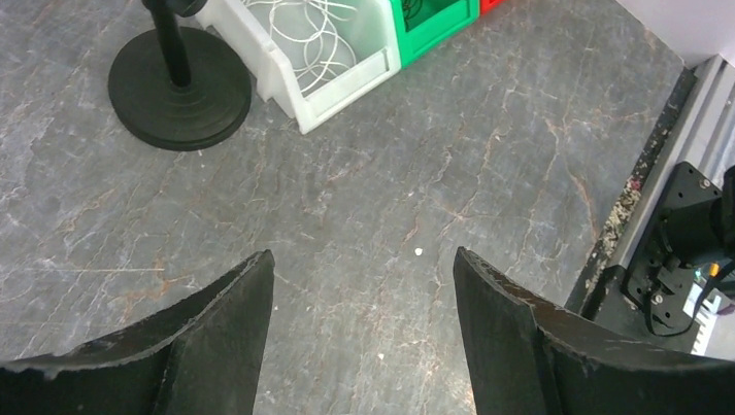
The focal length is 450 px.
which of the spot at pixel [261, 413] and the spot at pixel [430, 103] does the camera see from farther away the spot at pixel [430, 103]
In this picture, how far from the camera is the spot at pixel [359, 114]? 431 mm
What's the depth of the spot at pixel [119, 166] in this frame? 358 mm
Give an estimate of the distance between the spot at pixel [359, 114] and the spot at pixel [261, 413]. 274 mm
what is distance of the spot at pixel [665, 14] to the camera 591 mm
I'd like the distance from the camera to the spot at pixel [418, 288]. 399 mm
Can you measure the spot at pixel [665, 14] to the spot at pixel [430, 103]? 395 mm
